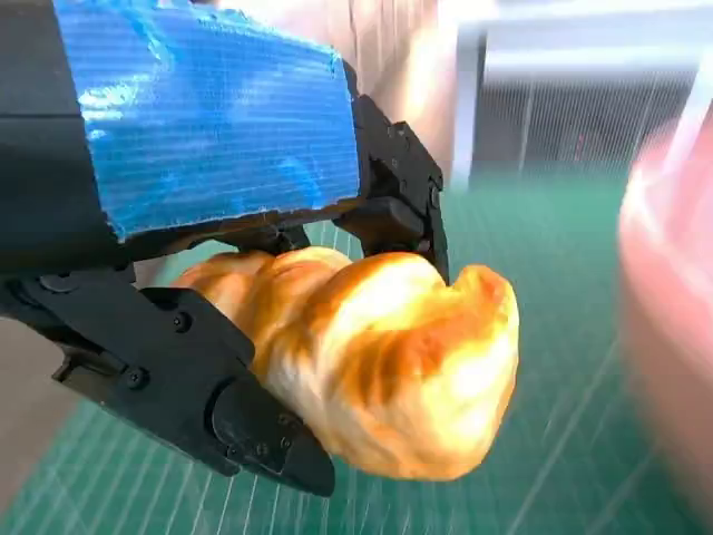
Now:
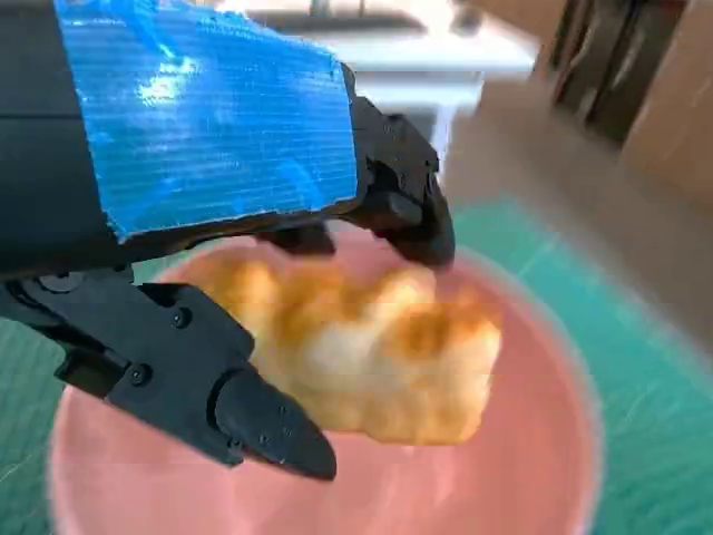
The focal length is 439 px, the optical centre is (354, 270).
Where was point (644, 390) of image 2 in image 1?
out of view
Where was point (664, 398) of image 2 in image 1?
out of view
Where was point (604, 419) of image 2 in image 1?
out of view
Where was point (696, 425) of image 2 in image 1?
out of view
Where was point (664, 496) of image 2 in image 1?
out of view
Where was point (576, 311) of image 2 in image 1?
out of view
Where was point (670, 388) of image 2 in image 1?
out of view
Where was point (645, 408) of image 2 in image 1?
out of view
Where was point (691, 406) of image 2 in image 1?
out of view
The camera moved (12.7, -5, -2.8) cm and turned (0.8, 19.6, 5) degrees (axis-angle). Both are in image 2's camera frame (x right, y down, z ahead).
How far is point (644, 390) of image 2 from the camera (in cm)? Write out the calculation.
Match in image 1: out of view, so can't triangulate
Depth by eye ~ 29.2 cm
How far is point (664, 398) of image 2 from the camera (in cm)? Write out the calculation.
Match in image 1: out of view, so can't triangulate
Depth by eye ~ 28.8 cm
